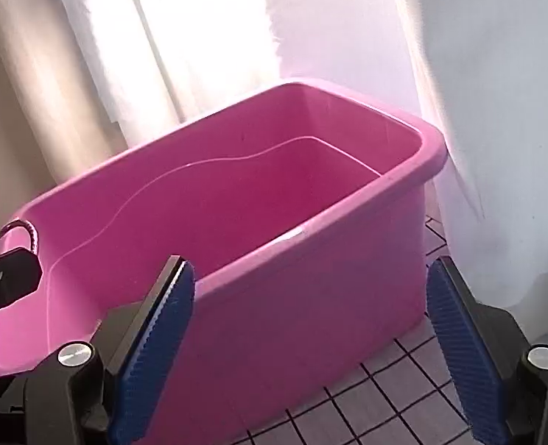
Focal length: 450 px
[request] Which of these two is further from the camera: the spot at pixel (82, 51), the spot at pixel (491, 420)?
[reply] spot at pixel (82, 51)
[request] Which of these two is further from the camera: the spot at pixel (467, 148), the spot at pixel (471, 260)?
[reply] spot at pixel (471, 260)
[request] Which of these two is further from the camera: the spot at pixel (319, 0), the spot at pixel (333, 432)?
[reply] spot at pixel (319, 0)
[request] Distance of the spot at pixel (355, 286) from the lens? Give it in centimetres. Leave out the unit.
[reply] 31.9
